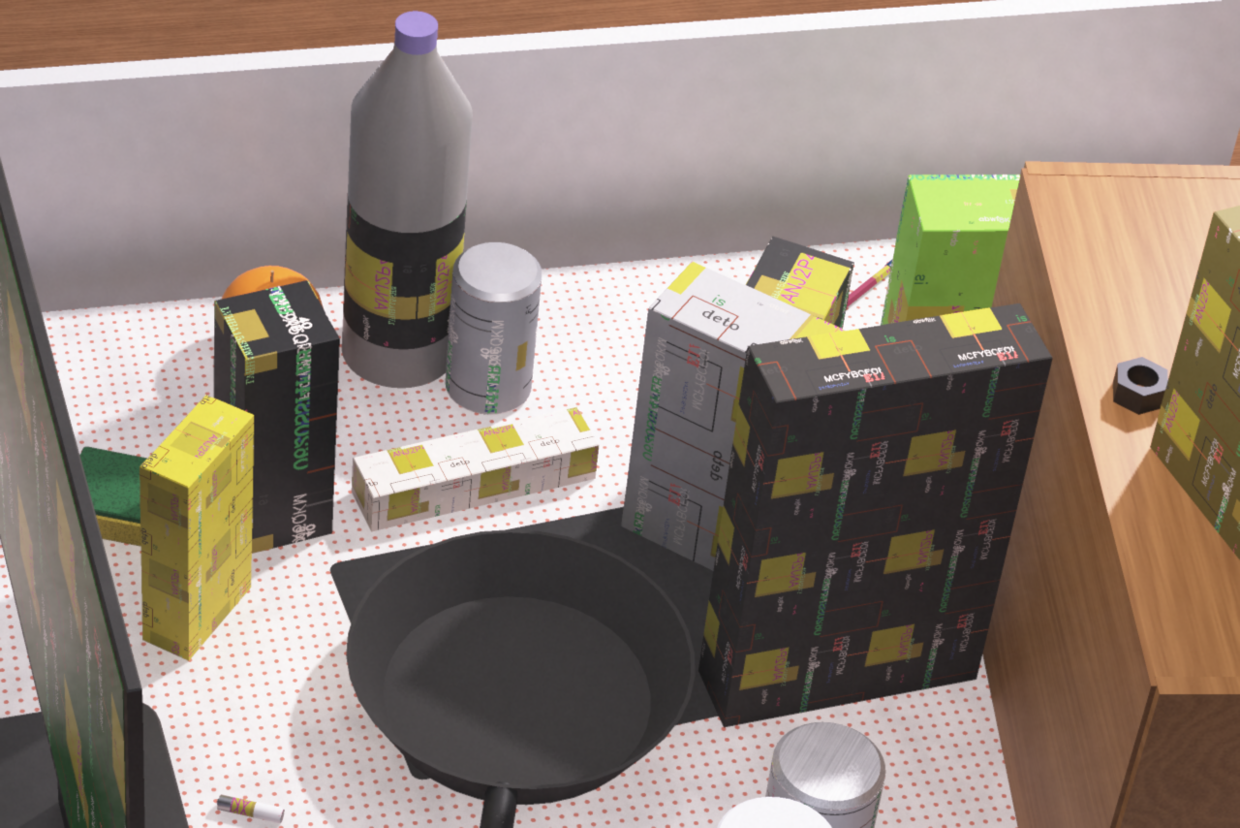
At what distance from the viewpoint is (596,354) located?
2591mm

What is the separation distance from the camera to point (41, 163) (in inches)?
100.02

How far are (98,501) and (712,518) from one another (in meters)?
0.439

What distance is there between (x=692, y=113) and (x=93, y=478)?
57.7cm

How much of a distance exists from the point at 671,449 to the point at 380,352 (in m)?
0.270

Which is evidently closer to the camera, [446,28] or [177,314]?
[177,314]

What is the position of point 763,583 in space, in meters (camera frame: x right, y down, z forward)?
(0.096, 0.113, 2.227)

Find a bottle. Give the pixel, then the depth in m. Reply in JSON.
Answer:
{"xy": [405, 210], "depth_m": 2.423}

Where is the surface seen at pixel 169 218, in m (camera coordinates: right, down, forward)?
(-0.351, -0.152, 2.606)

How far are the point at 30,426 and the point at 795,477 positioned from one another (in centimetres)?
50.9

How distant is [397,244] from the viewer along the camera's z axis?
8.024 ft

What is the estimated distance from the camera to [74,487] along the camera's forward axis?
1.777 metres

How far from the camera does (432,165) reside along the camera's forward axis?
7.871 ft

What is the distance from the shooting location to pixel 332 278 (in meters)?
2.688

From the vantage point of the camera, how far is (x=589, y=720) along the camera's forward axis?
2.311 metres

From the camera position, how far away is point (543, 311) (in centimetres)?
262.1

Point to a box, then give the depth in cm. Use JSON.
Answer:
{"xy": [197, 526], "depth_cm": 224.6}

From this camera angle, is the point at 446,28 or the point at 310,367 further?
the point at 446,28

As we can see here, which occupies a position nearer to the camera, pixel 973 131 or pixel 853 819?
pixel 853 819
